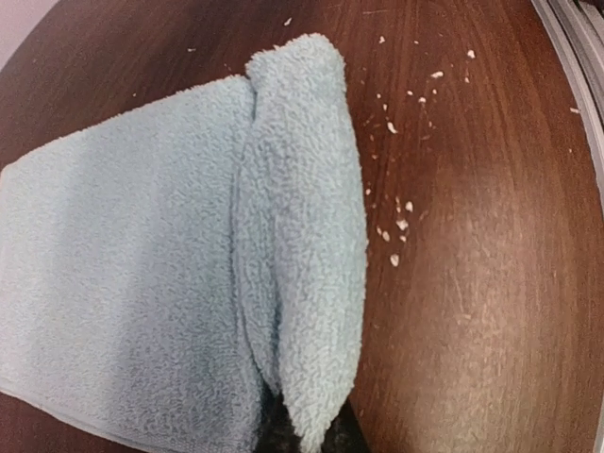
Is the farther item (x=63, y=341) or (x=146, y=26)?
(x=146, y=26)

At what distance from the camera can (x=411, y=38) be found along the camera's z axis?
157mm

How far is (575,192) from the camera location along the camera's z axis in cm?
11.4

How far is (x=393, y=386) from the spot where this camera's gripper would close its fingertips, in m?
0.03

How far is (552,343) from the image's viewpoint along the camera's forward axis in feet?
0.32

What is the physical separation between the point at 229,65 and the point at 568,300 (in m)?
0.21

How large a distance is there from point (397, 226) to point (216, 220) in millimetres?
70

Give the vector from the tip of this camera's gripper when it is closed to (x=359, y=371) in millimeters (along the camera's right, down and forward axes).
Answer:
(17, -4, 14)

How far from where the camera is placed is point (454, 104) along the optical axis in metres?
0.14

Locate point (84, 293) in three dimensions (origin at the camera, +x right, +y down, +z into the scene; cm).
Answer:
(-10.5, 2.6, 12.1)

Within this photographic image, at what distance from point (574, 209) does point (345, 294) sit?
12.0cm

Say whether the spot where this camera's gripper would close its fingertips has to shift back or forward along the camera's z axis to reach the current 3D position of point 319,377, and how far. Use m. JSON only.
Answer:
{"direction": "back", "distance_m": 0.019}

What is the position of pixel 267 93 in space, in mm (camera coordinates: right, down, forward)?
(-15, -51, 105)

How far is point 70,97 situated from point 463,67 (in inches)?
11.48

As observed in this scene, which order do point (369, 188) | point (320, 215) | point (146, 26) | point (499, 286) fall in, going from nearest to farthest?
point (320, 215) → point (499, 286) → point (369, 188) → point (146, 26)

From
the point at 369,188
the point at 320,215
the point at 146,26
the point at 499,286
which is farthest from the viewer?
the point at 146,26

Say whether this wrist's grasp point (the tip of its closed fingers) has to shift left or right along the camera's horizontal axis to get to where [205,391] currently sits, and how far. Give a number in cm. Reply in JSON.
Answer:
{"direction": "left", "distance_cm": 3.8}

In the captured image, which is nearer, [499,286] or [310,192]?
[310,192]

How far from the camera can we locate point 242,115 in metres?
0.12

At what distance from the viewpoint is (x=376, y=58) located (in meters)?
0.15

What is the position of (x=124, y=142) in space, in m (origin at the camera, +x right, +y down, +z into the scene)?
(-0.096, -0.048, 0.140)

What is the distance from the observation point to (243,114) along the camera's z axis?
0.391 feet

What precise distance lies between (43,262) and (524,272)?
0.765 ft

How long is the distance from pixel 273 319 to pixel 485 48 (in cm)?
18.9

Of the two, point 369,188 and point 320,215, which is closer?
point 320,215

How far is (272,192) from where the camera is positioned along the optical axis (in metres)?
0.09

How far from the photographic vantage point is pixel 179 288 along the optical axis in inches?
4.43
